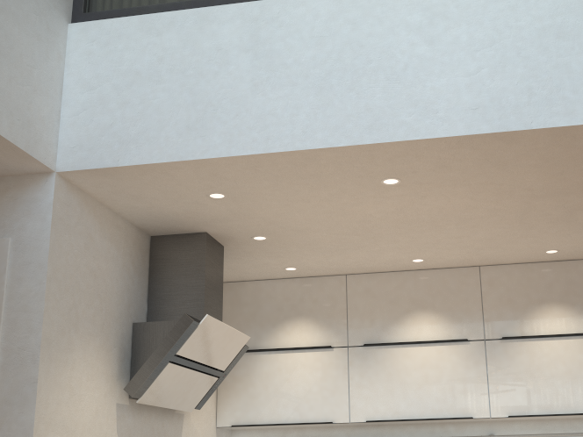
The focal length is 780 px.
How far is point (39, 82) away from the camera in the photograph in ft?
10.7

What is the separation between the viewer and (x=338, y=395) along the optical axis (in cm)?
484

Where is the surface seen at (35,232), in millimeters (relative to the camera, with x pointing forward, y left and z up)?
(3268, 1042, -57)

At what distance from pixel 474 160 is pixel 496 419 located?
220 centimetres

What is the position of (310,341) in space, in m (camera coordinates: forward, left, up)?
(4.98, -0.12, -0.79)

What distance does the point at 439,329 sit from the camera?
4.80 m

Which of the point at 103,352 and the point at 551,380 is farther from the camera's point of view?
the point at 551,380

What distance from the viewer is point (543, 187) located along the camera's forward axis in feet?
11.5

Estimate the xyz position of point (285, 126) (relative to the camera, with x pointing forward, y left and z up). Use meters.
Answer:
(3.14, 0.02, 0.37)

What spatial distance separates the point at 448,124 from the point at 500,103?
0.70 feet

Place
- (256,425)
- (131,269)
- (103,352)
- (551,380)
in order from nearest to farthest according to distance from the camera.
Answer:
(103,352)
(131,269)
(551,380)
(256,425)

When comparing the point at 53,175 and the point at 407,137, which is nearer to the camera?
the point at 407,137

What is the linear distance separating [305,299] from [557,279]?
1610mm

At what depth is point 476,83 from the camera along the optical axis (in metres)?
3.00

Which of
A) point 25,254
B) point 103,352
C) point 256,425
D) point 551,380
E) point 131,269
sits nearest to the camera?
point 25,254

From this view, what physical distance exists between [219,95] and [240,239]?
1212 millimetres

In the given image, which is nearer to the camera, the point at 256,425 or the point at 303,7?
the point at 303,7

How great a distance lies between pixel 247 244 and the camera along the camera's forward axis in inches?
172

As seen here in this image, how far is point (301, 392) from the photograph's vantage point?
16.1ft

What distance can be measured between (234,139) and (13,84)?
860mm

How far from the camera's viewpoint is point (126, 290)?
3886 mm

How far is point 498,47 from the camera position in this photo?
3.02 metres

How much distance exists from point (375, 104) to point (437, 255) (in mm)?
1780
